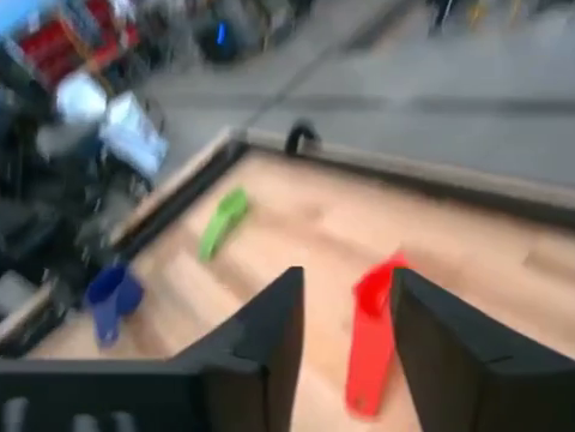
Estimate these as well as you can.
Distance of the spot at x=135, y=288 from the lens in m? 0.59
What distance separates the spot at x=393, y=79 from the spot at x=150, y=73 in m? 3.42
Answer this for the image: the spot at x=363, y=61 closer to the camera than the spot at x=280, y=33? Yes
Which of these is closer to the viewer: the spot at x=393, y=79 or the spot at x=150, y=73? spot at x=393, y=79
